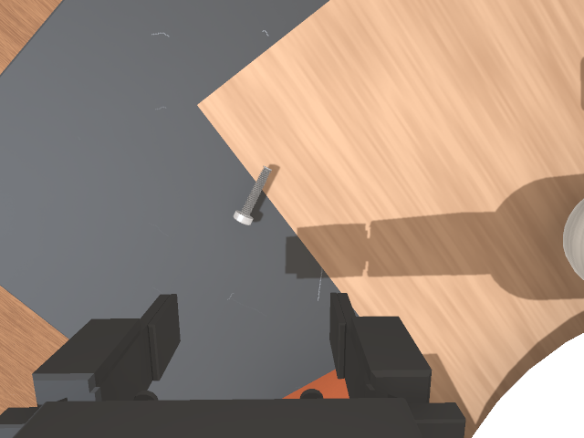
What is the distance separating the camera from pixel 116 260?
0.636 feet

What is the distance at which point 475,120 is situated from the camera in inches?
7.48

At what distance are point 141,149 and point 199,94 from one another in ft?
0.13

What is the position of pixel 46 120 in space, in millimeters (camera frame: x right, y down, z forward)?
(-118, -47, 181)

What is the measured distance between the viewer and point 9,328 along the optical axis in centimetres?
109.8

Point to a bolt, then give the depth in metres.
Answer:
[252,199], 0.185 metres

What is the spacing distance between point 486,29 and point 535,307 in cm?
14.9

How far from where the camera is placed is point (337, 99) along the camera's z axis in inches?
7.28

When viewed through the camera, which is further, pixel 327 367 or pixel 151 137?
pixel 327 367

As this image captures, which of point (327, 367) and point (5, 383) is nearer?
point (327, 367)

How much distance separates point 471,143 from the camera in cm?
19.2

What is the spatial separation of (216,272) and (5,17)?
45.74 inches

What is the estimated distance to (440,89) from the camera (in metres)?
0.19

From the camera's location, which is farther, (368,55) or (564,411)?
(564,411)

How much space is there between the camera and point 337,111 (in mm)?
186

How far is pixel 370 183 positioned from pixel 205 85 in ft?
0.31

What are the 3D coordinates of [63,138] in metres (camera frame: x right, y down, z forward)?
(-0.111, -0.039, 0.182)

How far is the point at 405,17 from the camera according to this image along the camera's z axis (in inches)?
7.09
